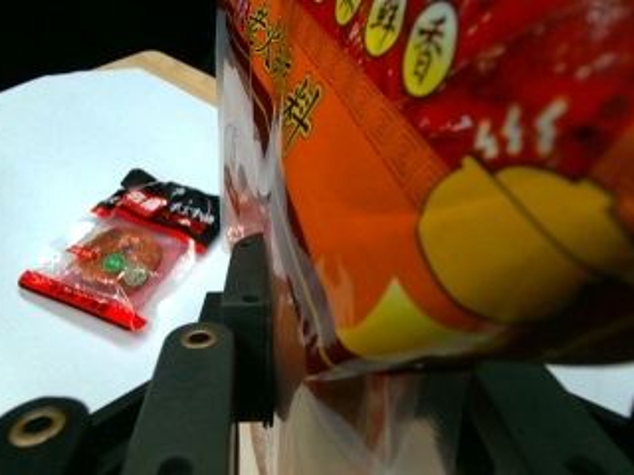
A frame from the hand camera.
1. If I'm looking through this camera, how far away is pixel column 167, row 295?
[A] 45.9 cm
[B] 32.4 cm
B
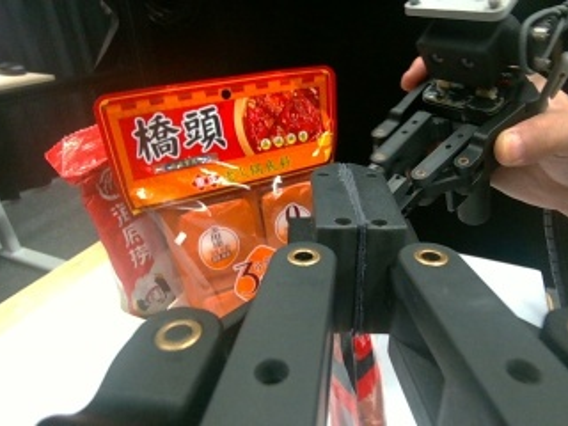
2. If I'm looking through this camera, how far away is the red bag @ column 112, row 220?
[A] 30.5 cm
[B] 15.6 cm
A
